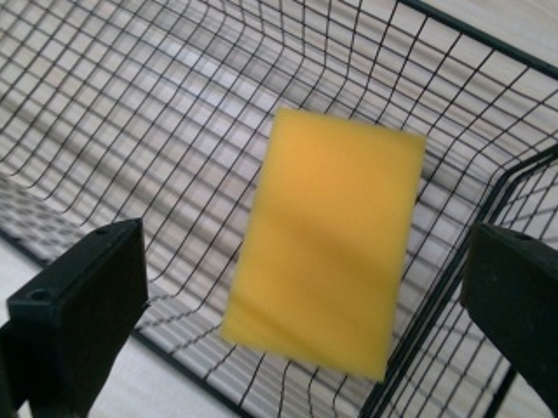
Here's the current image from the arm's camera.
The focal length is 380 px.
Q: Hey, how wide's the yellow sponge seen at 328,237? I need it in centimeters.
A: 6.5cm
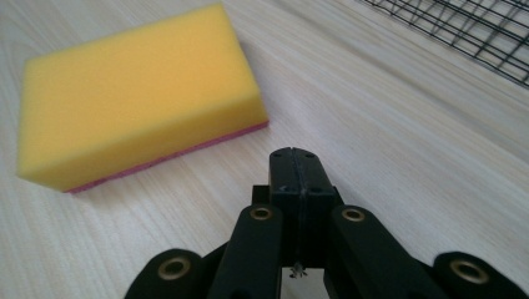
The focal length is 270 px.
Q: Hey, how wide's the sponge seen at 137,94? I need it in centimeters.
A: 7.2cm
